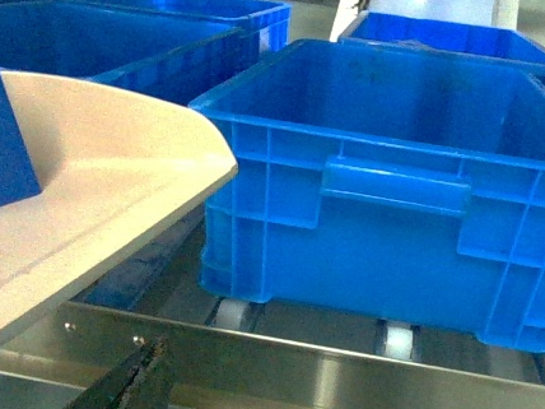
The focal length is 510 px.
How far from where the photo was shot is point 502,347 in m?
0.430

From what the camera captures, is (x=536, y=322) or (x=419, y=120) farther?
(x=419, y=120)

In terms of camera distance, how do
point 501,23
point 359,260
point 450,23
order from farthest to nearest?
point 501,23, point 450,23, point 359,260

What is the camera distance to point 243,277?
1.405 feet

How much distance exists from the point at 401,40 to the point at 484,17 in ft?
1.222

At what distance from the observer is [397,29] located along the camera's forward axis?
1061 mm

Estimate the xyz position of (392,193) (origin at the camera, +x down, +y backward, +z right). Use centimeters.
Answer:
(-0.8, -35.2, 8.4)

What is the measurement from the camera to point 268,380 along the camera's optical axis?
389 mm

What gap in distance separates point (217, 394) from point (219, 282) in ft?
0.301

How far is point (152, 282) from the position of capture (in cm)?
43.4

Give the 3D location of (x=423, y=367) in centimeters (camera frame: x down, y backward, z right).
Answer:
(11.8, -35.1, 10.8)

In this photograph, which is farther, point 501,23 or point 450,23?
point 501,23

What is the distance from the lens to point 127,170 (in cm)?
31.9

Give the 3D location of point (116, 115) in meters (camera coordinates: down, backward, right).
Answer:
(-0.052, -0.321, -0.092)

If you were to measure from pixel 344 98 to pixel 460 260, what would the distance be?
1.438 feet

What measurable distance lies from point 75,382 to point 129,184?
0.227 m

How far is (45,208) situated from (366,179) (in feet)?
0.647

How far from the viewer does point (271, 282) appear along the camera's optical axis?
428mm

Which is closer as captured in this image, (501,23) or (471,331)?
(471,331)

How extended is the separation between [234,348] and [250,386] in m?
0.042

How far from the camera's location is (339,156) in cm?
35.9

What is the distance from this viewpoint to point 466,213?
14.06 inches

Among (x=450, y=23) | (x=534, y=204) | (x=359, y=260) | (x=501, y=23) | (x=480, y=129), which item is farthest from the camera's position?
(x=501, y=23)
